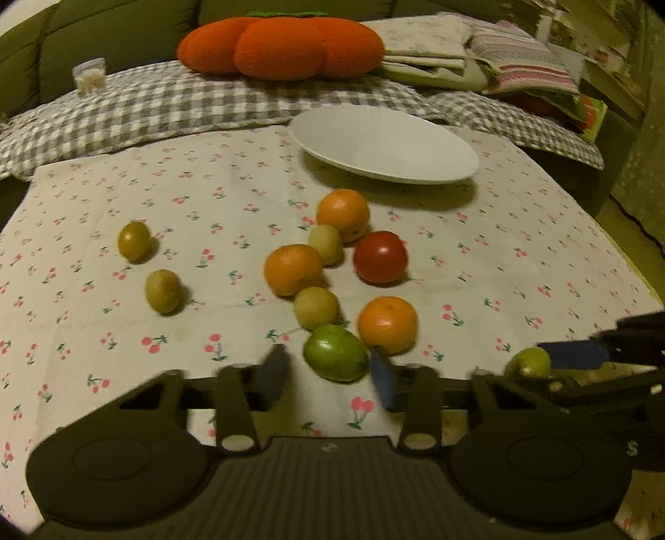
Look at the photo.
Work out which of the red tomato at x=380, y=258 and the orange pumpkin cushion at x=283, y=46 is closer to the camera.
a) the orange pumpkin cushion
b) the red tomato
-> b
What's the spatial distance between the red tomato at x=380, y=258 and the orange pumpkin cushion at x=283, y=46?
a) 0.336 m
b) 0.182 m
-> a
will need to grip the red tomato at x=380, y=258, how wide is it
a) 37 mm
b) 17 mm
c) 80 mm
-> a
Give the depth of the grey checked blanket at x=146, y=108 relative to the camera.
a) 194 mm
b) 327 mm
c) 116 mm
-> b
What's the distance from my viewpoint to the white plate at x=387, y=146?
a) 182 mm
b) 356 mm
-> b
